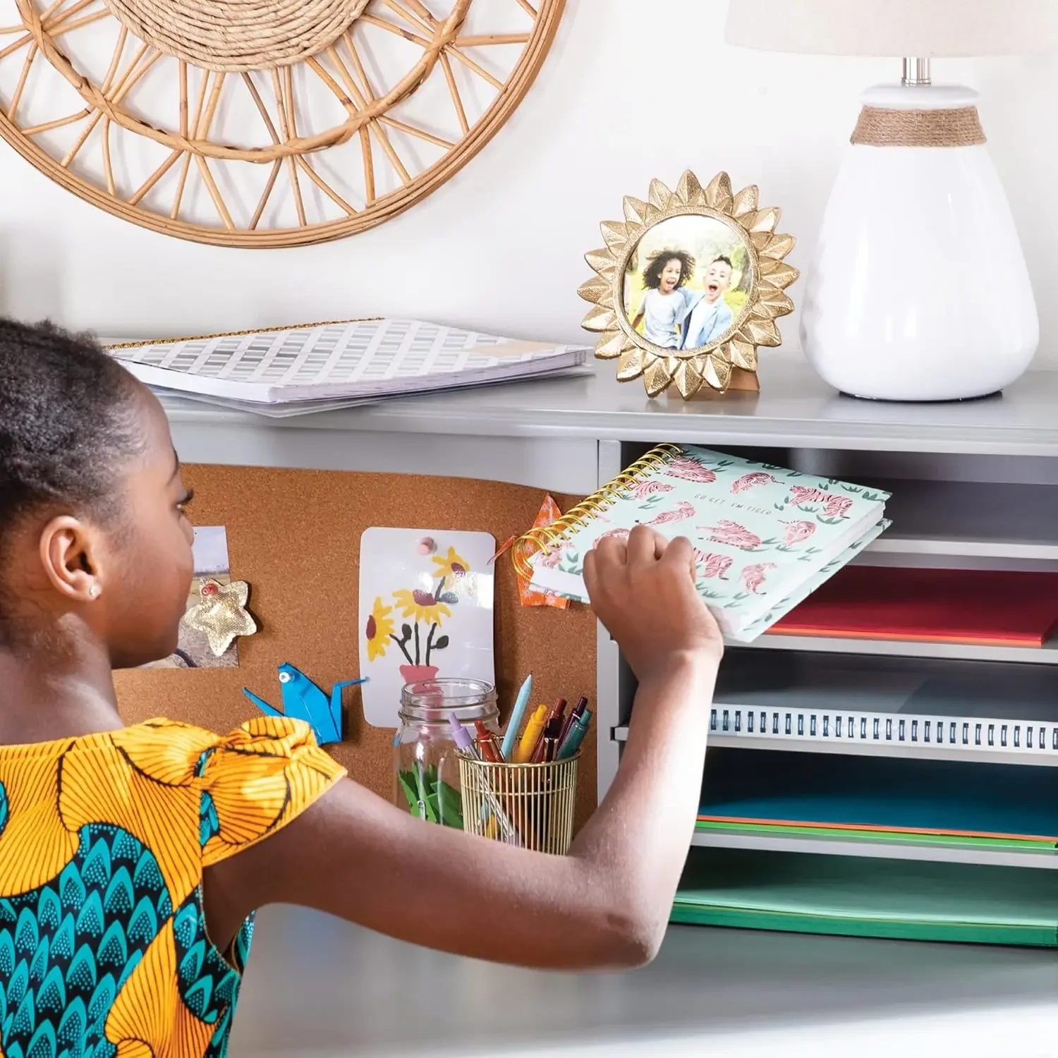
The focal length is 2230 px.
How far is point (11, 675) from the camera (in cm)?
126.7
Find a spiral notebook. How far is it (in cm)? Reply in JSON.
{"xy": [725, 530], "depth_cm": 147.0}
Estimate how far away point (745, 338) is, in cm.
158.2
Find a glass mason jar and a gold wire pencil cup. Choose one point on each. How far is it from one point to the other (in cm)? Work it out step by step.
Glass mason jar: pixel (437, 744), depth ~ 165.2 cm
Gold wire pencil cup: pixel (520, 802), depth ~ 160.9 cm
Gap across the image ~ 7.3 cm
Depth gap = 165.2 - 160.9 = 4.3 cm
Straight-line distance = sqrt(gap across the image**2 + depth gap**2) = sqrt(7.3**2 + 4.3**2) = 8.5 cm
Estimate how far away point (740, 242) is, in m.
1.580
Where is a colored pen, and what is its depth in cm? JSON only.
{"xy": [489, 795], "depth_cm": 160.6}
